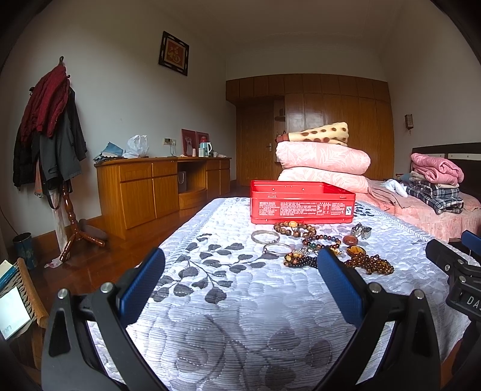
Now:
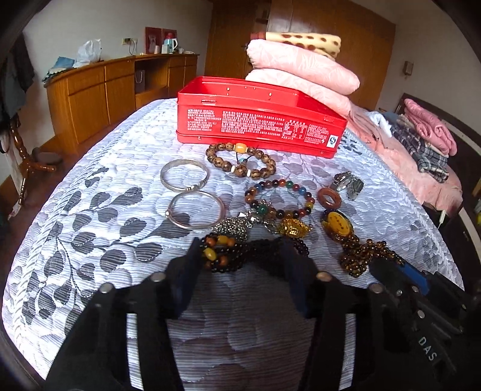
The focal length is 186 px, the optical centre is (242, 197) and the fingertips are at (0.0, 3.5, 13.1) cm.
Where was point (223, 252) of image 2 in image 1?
[296, 259]
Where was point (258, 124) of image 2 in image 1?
[301, 208]
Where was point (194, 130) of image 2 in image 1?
[263, 215]
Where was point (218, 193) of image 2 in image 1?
[287, 244]
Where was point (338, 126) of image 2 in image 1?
[350, 199]
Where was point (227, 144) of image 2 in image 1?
[284, 222]
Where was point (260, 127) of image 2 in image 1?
[303, 210]
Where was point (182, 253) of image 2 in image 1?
[277, 264]
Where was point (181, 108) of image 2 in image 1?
[254, 201]
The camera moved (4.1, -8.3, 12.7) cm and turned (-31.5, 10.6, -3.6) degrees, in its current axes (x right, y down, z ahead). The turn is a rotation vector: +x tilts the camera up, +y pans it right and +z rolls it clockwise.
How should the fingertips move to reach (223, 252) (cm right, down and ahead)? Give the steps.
Same point in image 1: (296, 259)
Lens distortion: small
Corrected for the turn = (296, 259) rotated by (31.5, -10.6, 3.6) degrees = (258, 155)
Disparity in y = 155 − 252 = -97 px
Pixels from centre = 155 − 197 = -42 px
Depth = (focal length × move down − pixels from centre × move ahead) ÷ disparity = (186 × (-8.3) − (-42) × 12.7) ÷ (-97) = (-1543.8 − (-533.4)) ÷ (-97) = -1010.4 ÷ (-97) = 10.4 cm
Right of the camera = (x − centre x) × depth ÷ focal length = (223 − 242) × 10.4 ÷ 186 = -1.1 cm
Down from the camera = (y − centre y) × depth ÷ focal length = (252 − 197) × 10.4 ÷ 186 = 3.1 cm
From the fingertips = (right, down, depth) − fingertips = (-1.1, 3.1, 10.4) − (0.0, 3.5, 13.1) = (-1.1, -0.4, -2.7) cm
Is that point where the fingertips would close? yes
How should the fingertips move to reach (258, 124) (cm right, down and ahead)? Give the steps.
Same point in image 1: (301, 208)
Lens distortion: too large to triangulate
Depth by eye ≈ 22.4 cm
Right of the camera ≈ 2.1 cm
Down from the camera ≈ -9.4 cm
From the fingertips = (right, down, depth) − fingertips = (2.1, -9.4, 22.4) − (0.0, 3.5, 13.1) = (2.1, -12.9, 9.3) cm
Is that point where the fingertips would close? no
